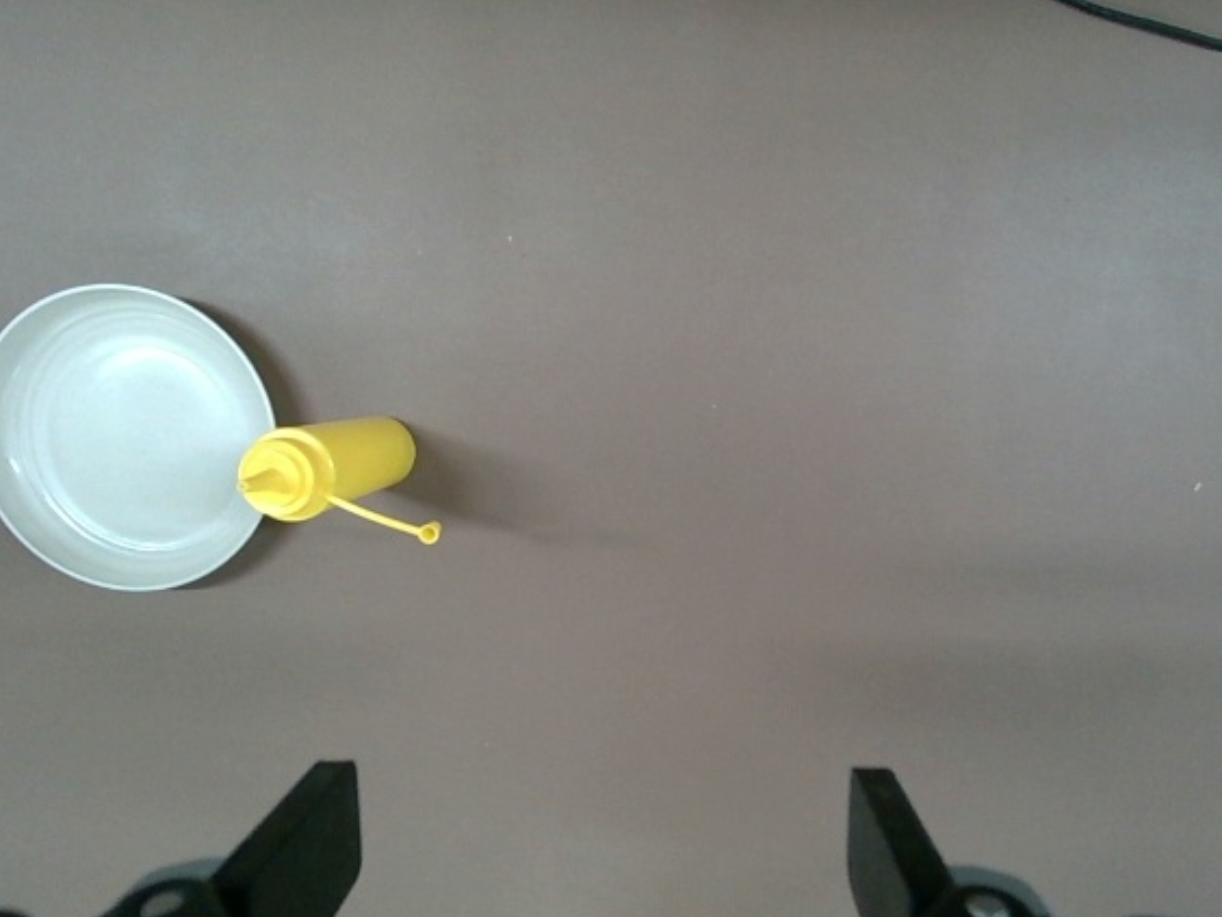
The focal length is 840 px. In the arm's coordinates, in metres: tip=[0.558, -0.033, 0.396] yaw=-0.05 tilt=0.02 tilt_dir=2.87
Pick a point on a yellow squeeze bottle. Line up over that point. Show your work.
Yellow squeeze bottle: at (302, 471)
Going straight down, the gripper lands at: (658, 504)
Offset right in the image ≈ -0.171 m
Offset up in the image ≈ 0.039 m
Image right, in the arm's axes = (cos(yaw), sin(yaw)) = (cos(-0.05), sin(-0.05)) = (0.999, -0.050)
Image up, in the arm's axes = (-sin(yaw), cos(yaw)) = (0.050, 0.999)
Move = offset right * image right + offset up * image up = -0.171 * (0.999, -0.050) + 0.039 * (0.050, 0.999) = (-0.169, 0.048) m
New position = tip + move = (0.558, -0.033) + (-0.169, 0.048) = (0.389, 0.015) m
Distance to move = sqrt((-0.169)^2 + 0.048^2) = 0.176 m
Lined up before the move (within 0.02 m)? 0.176 >= 0.02, so no
